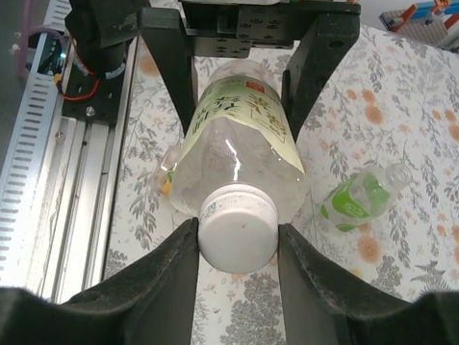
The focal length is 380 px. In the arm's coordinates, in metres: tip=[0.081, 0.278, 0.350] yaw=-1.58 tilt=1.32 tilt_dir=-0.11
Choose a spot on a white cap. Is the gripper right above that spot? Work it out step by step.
White cap: pixel (238, 228)
Going straight down, the gripper lands at: (238, 230)
Offset right in the picture ≈ -0.003 m
Offset up in the picture ≈ -0.001 m
Picture right, in the arm's axes = (cos(yaw), sin(yaw)) = (cos(-1.58), sin(-1.58)) = (-0.009, -1.000)
Picture up, in the arm's axes = (-sin(yaw), cos(yaw)) = (1.000, -0.009)
Move = offset right × picture right + offset up × picture up = -0.003 × (-0.009, -1.000) + (-0.001) × (1.000, -0.009) = (-0.001, 0.003) m
Target = tip + move = (0.081, 0.278) + (-0.001, 0.003) = (0.080, 0.281) m
Length of the move = √((-0.001)² + 0.003²) = 0.003 m
Lined up (within 0.02 m)? 0.003 < 0.02, so yes
